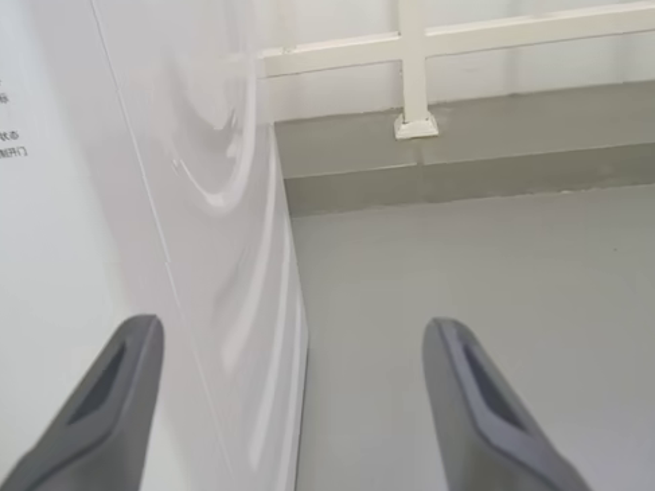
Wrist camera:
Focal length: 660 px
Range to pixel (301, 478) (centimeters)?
67.1 cm
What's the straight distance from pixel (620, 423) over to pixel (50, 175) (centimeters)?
64.1 cm
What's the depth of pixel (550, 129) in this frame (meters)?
1.162 m
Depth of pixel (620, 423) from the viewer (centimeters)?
69.3 cm
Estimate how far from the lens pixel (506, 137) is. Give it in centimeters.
115.8 cm
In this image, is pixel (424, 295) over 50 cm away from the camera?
yes
